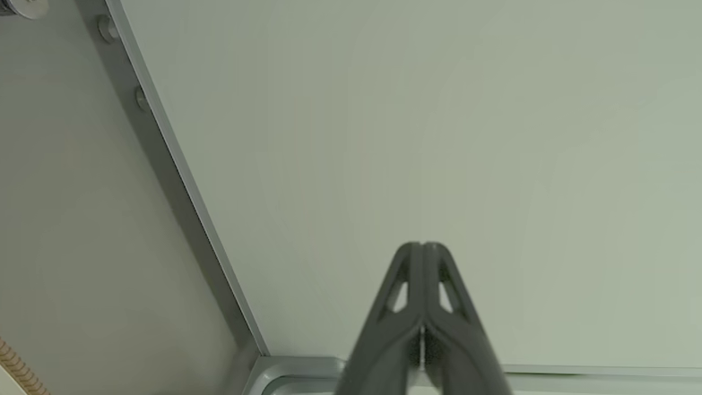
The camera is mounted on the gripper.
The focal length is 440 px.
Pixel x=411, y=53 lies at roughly 21.6 in from the camera.
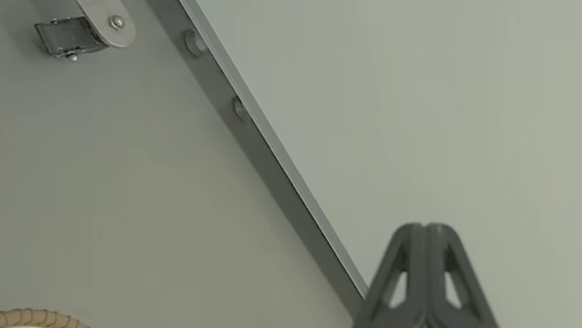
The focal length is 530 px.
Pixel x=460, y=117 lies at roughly 24.1 in from the camera.
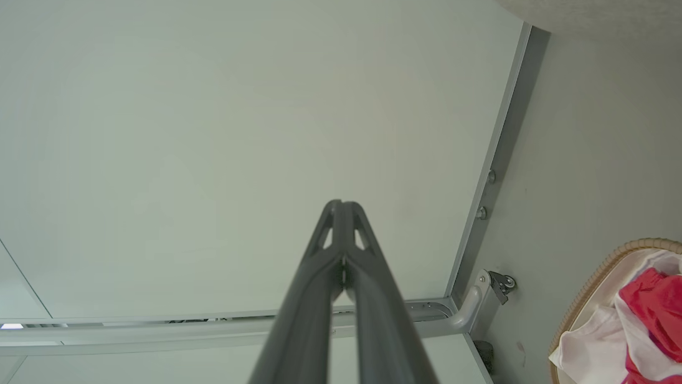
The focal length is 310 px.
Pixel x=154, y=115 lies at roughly 22.9 in from the camera.
